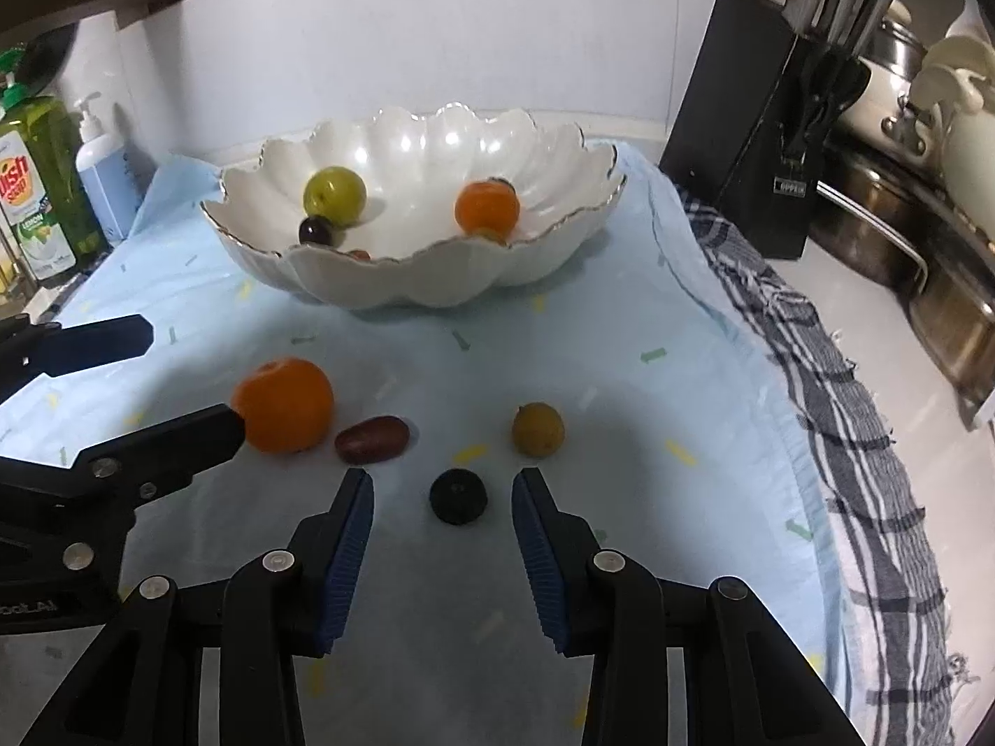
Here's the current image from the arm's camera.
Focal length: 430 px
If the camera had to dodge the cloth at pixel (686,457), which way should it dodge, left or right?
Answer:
left
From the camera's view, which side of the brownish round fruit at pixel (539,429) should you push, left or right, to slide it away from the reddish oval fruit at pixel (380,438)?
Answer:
left
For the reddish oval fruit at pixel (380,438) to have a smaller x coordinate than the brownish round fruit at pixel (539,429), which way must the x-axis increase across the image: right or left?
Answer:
right
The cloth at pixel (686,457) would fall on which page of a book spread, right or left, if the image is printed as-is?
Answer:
right
